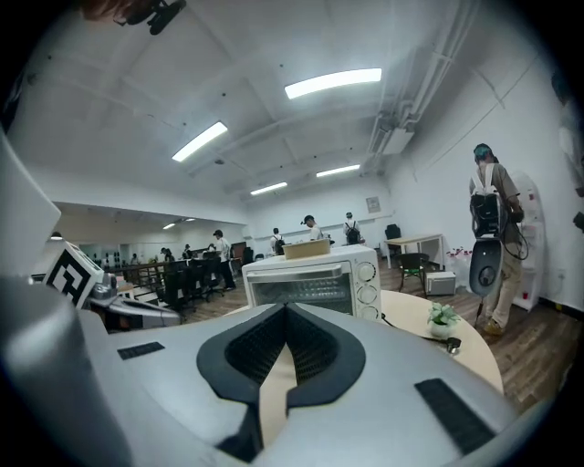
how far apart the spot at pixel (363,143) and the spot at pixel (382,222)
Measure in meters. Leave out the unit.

2.496

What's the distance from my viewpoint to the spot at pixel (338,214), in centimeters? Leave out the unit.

443.5

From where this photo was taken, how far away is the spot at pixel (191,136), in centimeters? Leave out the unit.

214.7

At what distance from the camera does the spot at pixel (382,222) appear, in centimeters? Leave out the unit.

401.6

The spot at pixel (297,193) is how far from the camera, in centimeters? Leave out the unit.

482.1

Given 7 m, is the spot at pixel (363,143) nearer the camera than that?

Yes.

